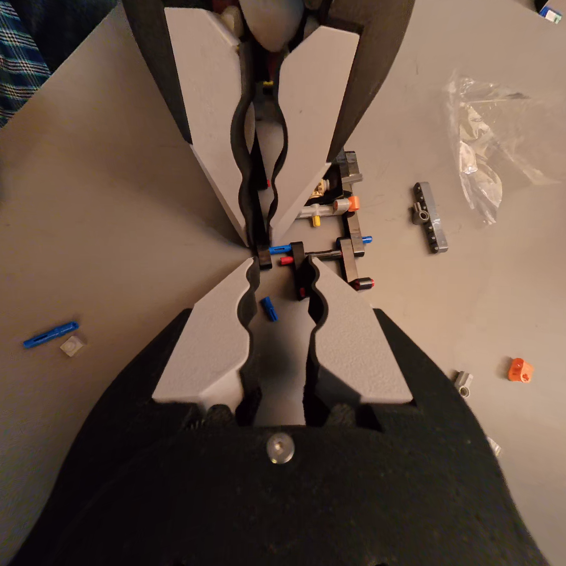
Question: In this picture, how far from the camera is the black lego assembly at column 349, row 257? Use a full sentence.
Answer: The estimated depth of the black lego assembly at column 349, row 257 from the camera is 6.2 inches.

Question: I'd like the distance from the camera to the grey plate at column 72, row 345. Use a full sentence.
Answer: The grey plate at column 72, row 345 sits 5.1 inches from the camera.

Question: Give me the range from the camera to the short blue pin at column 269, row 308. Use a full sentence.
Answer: Looking through the camera, the short blue pin at column 269, row 308 is about 5.7 inches away.

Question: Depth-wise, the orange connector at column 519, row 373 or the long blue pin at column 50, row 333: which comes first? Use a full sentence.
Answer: For the orange connector at column 519, row 373 versus the long blue pin at column 50, row 333, closer to the camera is the long blue pin.

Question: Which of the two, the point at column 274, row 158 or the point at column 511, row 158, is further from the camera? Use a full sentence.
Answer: Ranking the point at column 274, row 158 and the point at column 511, row 158 by depth, the farther comes out as the point at column 511, row 158.

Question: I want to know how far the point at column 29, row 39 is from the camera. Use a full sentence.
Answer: From the viewpoint of this photo, the point at column 29, row 39 is 8.4 inches away.

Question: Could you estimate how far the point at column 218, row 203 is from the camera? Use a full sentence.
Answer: The point at column 218, row 203 lies at roughly 6.3 inches from the camera.

